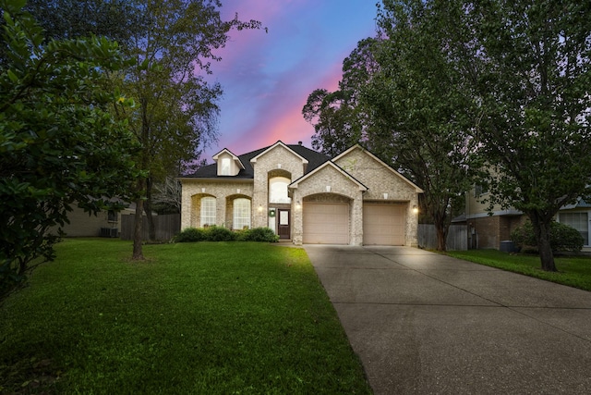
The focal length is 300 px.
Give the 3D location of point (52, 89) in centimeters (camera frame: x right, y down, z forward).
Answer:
(-189, -84, 233)

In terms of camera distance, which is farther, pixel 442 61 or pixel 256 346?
pixel 442 61

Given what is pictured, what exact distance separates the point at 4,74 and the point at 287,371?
11.3 ft

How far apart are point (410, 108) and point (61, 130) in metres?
12.1

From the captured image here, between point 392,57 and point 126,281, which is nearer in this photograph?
point 126,281

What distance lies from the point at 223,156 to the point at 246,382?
1984 cm

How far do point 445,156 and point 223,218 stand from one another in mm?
14107

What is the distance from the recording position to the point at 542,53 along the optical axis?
32.7 feet

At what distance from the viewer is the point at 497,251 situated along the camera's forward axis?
1961 centimetres

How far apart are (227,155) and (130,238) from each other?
33.1 feet

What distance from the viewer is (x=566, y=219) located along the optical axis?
1798 cm

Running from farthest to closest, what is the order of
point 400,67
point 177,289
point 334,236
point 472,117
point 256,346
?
1. point 334,236
2. point 400,67
3. point 472,117
4. point 177,289
5. point 256,346

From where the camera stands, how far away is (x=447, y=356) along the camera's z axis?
3.49 metres

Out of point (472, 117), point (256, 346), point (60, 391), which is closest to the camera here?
point (60, 391)

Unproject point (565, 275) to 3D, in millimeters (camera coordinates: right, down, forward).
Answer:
(8045, 2310, 8961)

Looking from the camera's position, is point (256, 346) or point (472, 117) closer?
point (256, 346)

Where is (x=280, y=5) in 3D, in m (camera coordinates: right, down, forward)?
(-0.59, -7.42, 11.62)

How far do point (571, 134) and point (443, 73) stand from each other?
488 cm

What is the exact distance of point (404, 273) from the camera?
8664 mm

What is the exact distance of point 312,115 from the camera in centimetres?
3212

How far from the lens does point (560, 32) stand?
9195 mm

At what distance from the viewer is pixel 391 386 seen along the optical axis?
2920 mm

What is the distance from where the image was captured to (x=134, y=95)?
997cm
